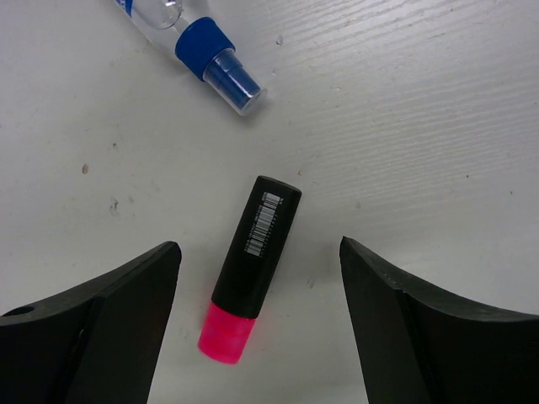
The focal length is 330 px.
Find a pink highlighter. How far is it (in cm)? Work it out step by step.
Position in the image: (257, 246)
Edges: (224, 262), (270, 279)
Apparent span = √((270 − 224)² + (279 − 262)²) = 49 px
Actual span ≈ 2.6 cm
Distance from the camera = focal length × actual span / apparent span = 330 × 2.6 / 49 = 17.5 cm
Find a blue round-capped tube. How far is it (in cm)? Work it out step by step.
Position in the image: (225, 73)
Edges: (212, 59), (258, 105)
Apparent span = √((258 − 212)² + (105 − 59)²) = 65 px
Actual span ≈ 2.8 cm
Distance from the camera = focal length × actual span / apparent span = 330 × 2.8 / 65 = 14.2 cm
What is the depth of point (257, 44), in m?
0.160
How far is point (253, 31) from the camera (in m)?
0.159
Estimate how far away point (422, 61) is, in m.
0.149
